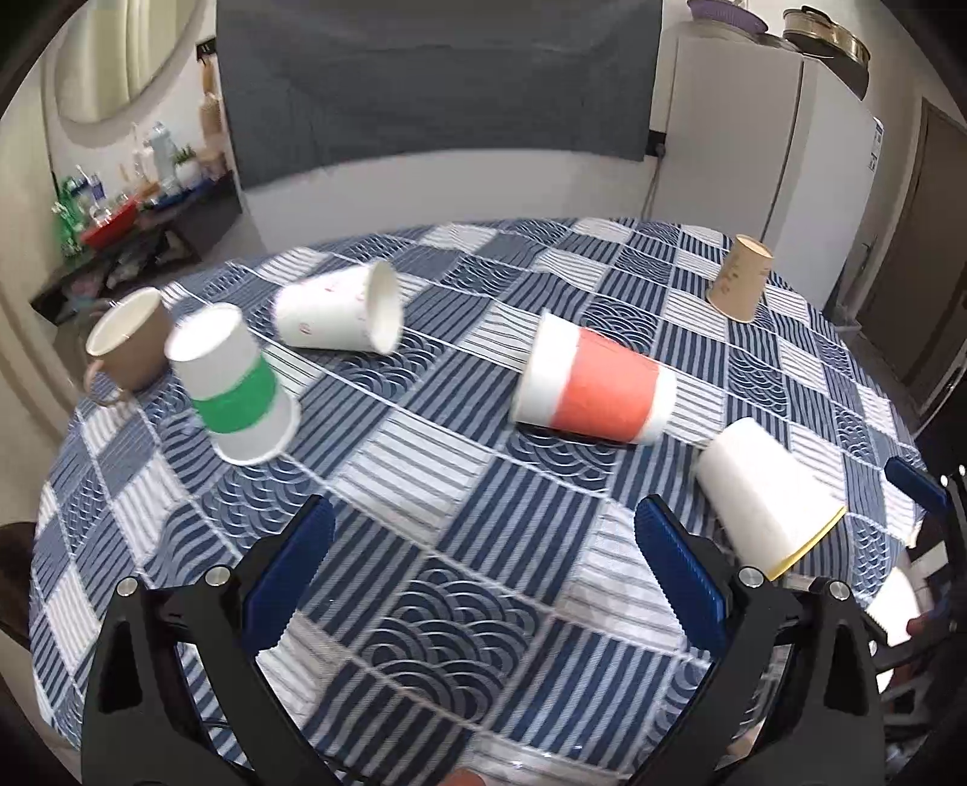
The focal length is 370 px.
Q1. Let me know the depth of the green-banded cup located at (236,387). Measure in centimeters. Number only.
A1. 18.3

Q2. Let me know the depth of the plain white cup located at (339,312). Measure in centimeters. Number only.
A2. 24.4

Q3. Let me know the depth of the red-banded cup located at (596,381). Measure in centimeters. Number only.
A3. 19.9

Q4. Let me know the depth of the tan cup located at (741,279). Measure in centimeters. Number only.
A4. 32.2

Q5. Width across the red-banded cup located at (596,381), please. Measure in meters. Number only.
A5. 0.060

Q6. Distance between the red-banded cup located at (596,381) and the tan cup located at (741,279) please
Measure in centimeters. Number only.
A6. 28.0

